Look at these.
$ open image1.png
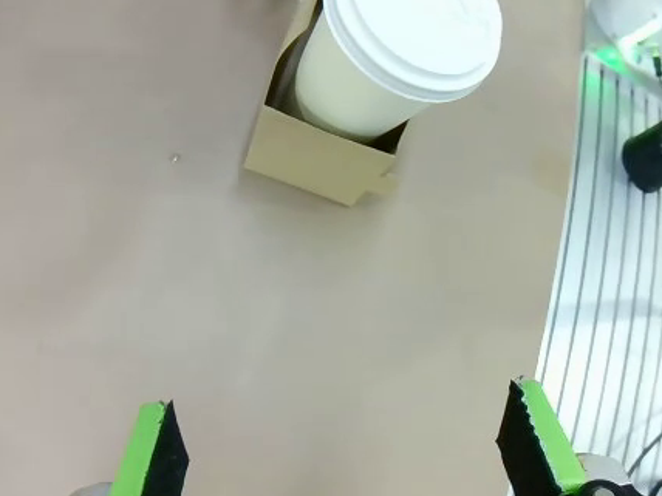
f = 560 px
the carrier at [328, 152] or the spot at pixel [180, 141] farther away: The spot at pixel [180, 141]
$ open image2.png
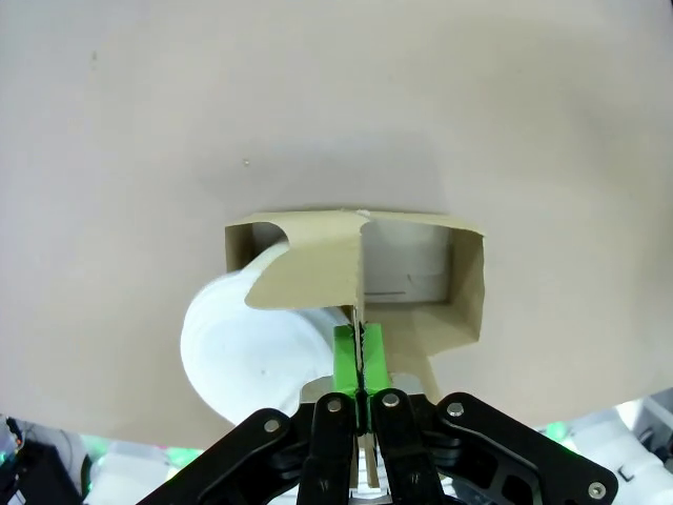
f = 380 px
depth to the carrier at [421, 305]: 0.349 m
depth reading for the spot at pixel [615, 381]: 0.386 m
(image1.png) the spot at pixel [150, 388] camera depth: 0.334 m
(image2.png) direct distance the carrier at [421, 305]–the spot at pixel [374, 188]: 0.116 m
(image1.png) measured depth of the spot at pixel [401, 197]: 0.415 m
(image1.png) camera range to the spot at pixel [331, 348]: 0.372 m
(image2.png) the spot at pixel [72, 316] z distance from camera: 0.346 m
